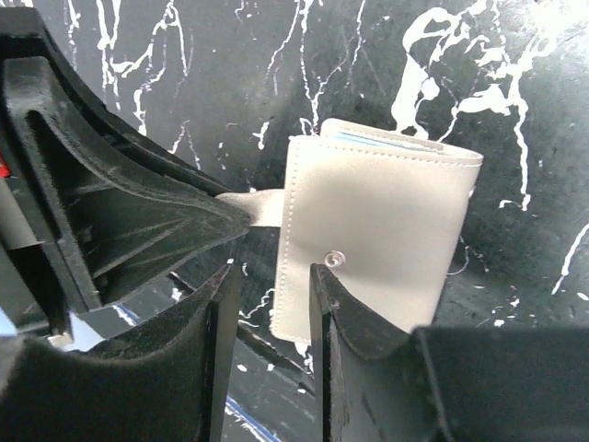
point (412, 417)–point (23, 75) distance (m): 0.118
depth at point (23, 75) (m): 0.103
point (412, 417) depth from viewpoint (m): 0.041
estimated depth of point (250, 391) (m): 0.300
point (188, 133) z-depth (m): 0.251
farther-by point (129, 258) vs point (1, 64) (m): 0.060
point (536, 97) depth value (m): 0.153
